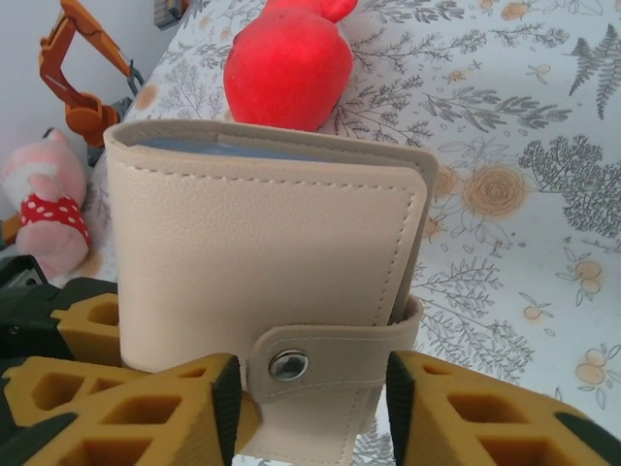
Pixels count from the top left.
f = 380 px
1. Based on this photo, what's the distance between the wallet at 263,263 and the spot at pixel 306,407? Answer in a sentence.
The straight-line distance between the wallet at 263,263 and the spot at pixel 306,407 is 54 mm.
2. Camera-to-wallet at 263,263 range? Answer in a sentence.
The wallet at 263,263 lies at roughly 81 mm from the camera.
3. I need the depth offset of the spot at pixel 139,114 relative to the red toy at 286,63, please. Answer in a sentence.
The additional distance from the camera to the spot at pixel 139,114, beyond the red toy at 286,63, is 238 mm.
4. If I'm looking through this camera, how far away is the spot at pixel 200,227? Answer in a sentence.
Looking through the camera, the spot at pixel 200,227 is about 76 mm away.
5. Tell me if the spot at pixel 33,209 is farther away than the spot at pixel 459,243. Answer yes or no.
Yes
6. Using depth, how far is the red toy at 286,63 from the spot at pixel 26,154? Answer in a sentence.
The estimated distance from the spot at pixel 26,154 to the red toy at 286,63 is 372 mm.
